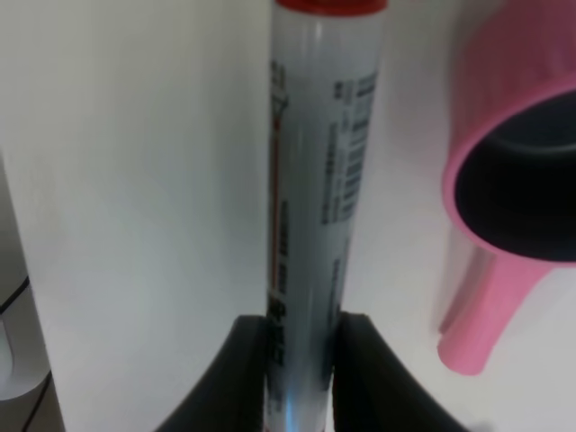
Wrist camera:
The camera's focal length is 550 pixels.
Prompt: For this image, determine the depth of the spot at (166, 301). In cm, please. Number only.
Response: 25.7

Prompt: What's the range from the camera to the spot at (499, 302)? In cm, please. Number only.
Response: 24.4

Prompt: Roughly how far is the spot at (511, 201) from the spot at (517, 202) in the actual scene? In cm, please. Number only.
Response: 0.2

